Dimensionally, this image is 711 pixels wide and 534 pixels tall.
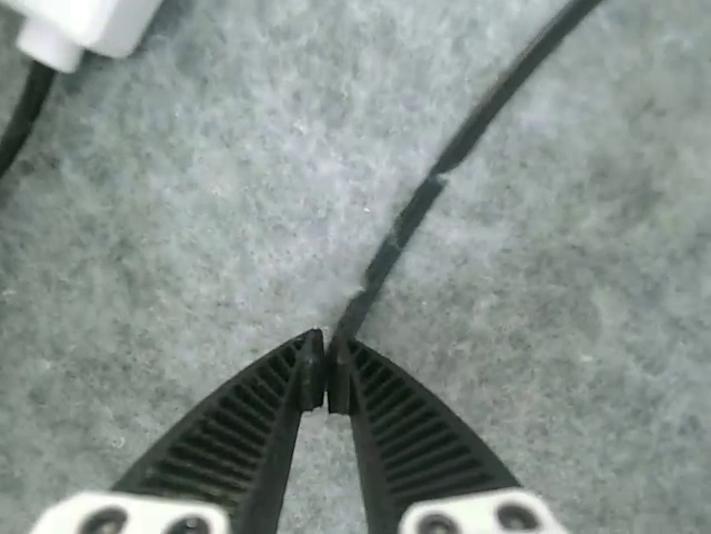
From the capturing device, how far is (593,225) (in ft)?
0.423

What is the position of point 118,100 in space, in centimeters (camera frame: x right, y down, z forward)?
(-5.6, -3.9, 12.3)

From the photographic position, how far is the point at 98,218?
12.8cm

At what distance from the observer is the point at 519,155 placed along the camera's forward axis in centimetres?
12.6

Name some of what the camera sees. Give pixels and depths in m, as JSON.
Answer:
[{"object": "outlet socket", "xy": [78, 22], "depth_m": 0.103}]

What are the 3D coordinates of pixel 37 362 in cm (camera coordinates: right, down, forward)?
(-8.3, 2.7, 13.4)

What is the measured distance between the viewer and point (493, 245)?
0.130m

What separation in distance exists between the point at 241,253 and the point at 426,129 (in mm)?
56

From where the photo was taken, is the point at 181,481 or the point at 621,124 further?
the point at 621,124

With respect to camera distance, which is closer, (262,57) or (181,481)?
(181,481)

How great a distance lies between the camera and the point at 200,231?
0.129m

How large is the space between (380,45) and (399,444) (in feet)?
0.295

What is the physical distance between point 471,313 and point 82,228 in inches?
4.02

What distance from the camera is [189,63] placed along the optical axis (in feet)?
0.400

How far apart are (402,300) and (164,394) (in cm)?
6.8

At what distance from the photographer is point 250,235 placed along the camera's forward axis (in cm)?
12.9

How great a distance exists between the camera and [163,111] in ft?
0.406
